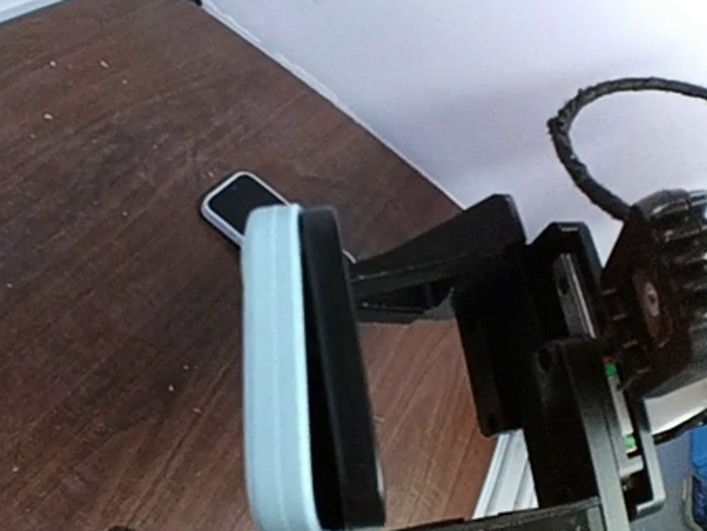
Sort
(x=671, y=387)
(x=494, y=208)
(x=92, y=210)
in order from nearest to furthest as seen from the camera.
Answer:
(x=671, y=387), (x=494, y=208), (x=92, y=210)

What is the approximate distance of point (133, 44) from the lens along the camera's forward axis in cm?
59.0

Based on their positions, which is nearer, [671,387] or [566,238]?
[671,387]

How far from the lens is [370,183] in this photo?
0.656 meters

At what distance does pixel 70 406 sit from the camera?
1.116 ft

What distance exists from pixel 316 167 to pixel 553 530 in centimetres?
52.7

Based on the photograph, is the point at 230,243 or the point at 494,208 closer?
the point at 494,208

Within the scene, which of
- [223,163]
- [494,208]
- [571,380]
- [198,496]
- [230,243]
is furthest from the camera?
[223,163]

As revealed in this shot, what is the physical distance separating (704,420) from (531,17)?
56.5 centimetres

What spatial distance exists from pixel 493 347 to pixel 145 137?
43.2cm

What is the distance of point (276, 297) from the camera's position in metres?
0.109

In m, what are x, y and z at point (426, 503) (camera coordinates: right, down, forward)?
(0.064, 0.200, 0.444)

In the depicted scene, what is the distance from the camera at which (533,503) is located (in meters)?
0.500

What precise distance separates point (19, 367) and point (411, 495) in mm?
324

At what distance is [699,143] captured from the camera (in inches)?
23.93

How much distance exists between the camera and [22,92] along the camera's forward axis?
467mm

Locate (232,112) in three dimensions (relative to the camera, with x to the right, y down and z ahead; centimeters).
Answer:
(-13.5, -17.3, 60.4)

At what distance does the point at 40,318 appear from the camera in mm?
362

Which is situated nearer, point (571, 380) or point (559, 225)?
point (571, 380)

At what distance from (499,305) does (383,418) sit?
0.966 feet

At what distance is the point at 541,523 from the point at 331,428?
8.0 cm

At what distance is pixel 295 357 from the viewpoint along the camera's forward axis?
103mm

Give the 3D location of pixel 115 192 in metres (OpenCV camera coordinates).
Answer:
(-0.210, -0.066, 0.462)
